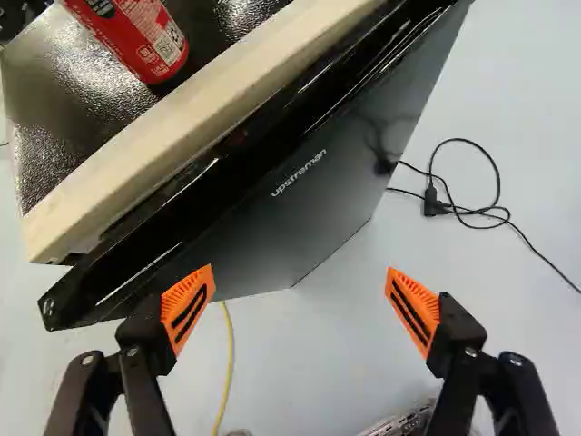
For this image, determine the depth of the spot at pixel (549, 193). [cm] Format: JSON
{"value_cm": 82.4}
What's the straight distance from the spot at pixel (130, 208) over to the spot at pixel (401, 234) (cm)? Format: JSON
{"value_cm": 90.5}
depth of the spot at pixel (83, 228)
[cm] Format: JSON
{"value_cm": 18.8}
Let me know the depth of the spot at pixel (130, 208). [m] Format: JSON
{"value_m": 0.198}
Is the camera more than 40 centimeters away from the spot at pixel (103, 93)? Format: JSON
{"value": false}
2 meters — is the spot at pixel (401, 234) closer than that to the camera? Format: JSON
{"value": true}
